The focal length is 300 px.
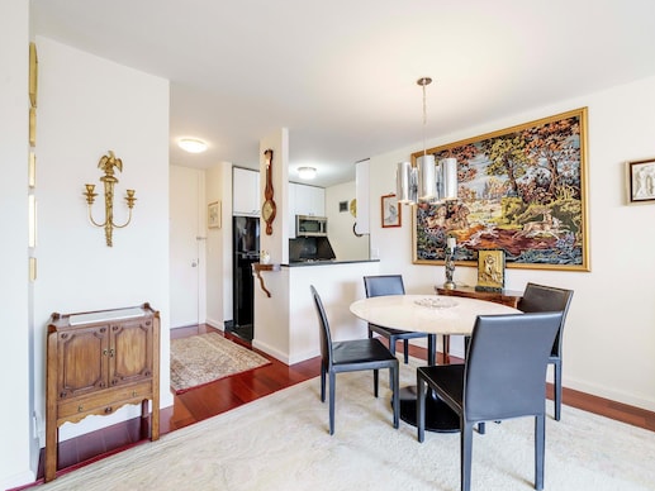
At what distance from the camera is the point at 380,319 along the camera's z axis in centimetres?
184

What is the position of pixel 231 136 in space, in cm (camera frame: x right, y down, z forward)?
(-108, -123, 333)

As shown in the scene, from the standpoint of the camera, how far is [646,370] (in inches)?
86.3

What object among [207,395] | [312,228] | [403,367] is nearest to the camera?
[207,395]

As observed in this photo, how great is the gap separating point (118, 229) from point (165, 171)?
53cm

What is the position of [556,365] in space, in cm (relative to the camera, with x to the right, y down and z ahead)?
(157, 82, 201)

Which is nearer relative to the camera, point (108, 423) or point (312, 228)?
point (108, 423)

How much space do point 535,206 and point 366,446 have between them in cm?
246

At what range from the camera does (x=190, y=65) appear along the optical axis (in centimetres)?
204

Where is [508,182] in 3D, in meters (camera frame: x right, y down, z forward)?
(1.76, -0.61, 2.85)

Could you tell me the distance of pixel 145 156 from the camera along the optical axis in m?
2.16

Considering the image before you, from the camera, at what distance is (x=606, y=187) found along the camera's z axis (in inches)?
92.4

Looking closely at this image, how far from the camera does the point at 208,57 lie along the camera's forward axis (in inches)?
77.2

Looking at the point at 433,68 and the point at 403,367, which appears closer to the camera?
the point at 433,68

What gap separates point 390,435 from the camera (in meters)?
1.88

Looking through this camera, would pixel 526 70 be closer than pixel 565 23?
No

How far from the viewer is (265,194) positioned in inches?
132

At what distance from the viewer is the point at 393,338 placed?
2.47 m

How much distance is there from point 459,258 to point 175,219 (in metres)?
3.94

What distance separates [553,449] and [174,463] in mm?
2189

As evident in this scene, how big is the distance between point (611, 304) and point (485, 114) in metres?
1.94

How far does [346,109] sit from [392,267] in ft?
6.72

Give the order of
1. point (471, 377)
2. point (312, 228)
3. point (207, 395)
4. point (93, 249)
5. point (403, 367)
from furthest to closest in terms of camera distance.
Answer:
point (312, 228)
point (403, 367)
point (207, 395)
point (93, 249)
point (471, 377)
